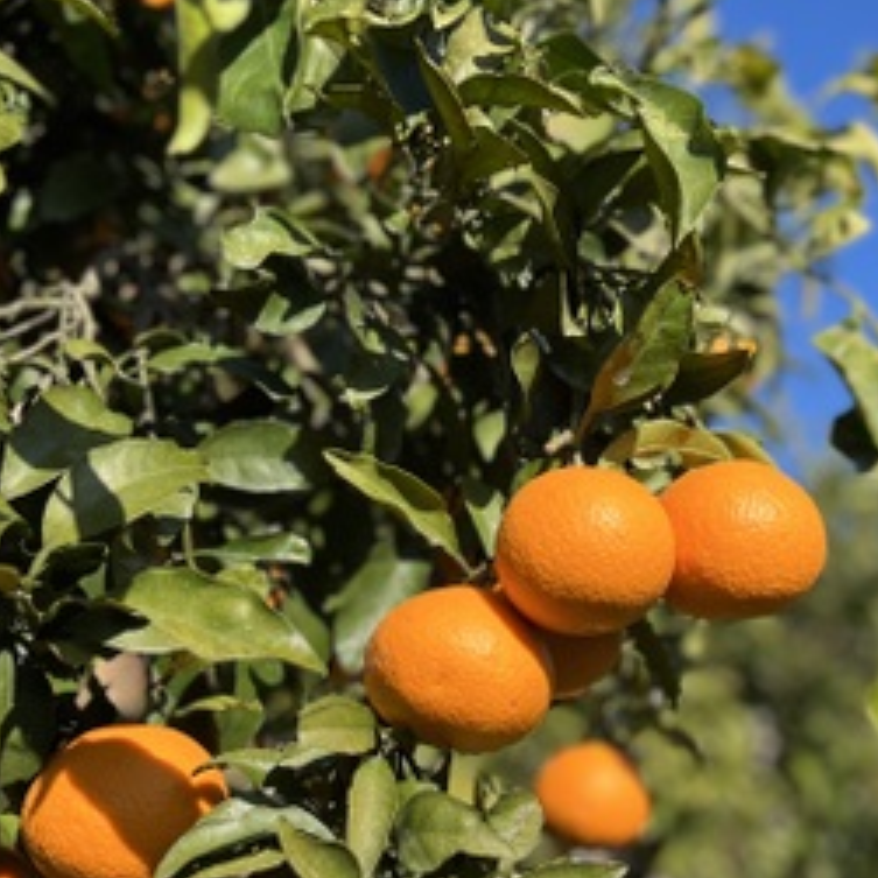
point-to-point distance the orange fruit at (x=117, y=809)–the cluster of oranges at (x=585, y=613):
15 cm
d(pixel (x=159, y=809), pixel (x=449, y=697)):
9 cm
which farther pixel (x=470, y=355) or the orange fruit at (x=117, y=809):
pixel (x=470, y=355)
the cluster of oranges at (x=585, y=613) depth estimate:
76 cm
